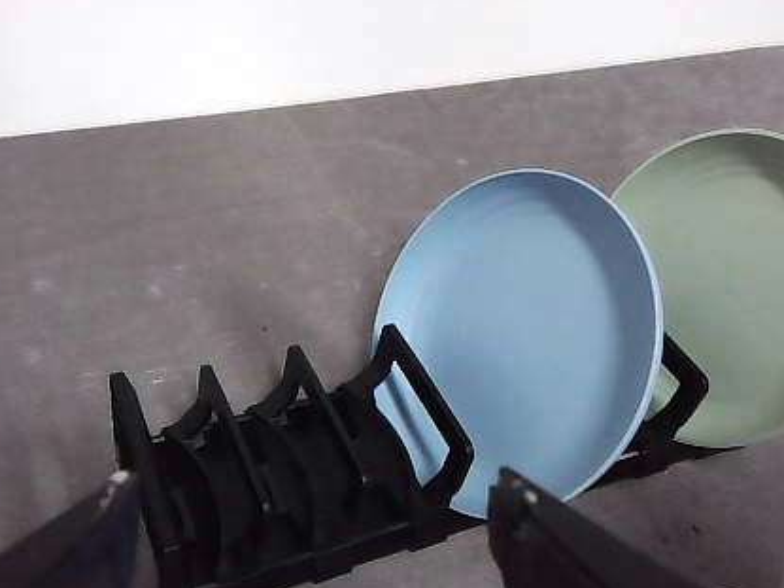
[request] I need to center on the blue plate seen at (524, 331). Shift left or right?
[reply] right
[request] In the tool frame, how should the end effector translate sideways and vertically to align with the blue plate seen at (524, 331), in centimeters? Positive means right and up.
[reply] (12.3, -10.9)
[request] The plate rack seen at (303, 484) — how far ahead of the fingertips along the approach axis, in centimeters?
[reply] 33.0
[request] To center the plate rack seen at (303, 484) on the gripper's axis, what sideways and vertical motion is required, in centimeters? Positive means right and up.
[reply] (-0.8, -19.5)
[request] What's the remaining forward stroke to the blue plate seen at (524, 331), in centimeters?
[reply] 36.0
